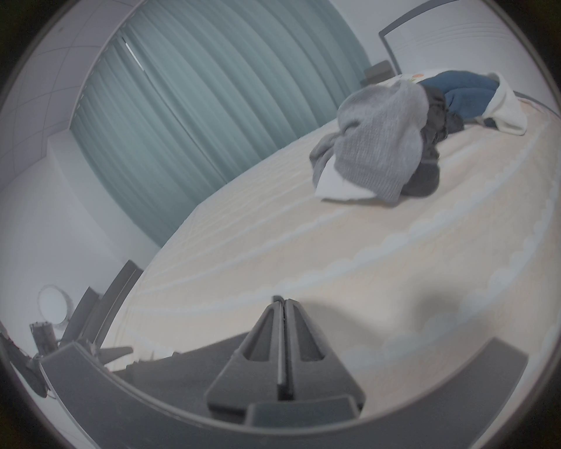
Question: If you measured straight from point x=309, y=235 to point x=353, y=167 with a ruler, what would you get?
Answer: 9.5 centimetres

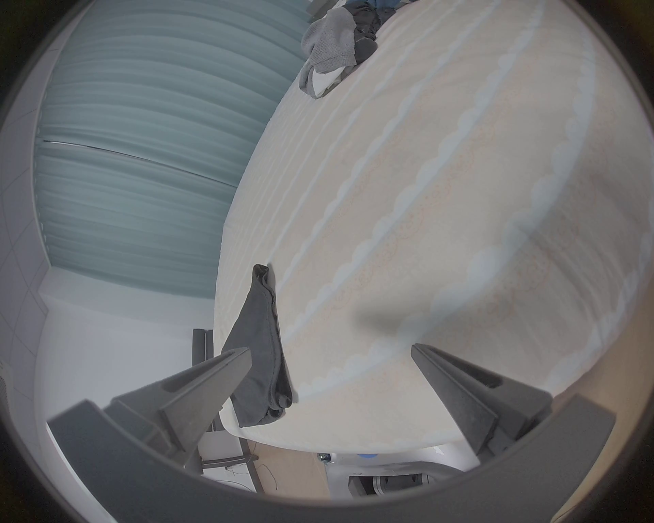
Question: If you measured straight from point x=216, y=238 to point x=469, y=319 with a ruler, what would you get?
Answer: 201.4 centimetres

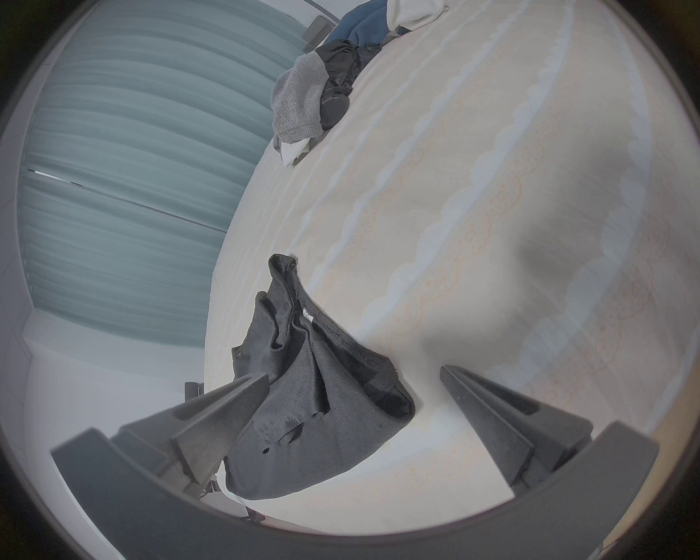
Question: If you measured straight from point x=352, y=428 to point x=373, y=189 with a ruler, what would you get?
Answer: 17.9 centimetres

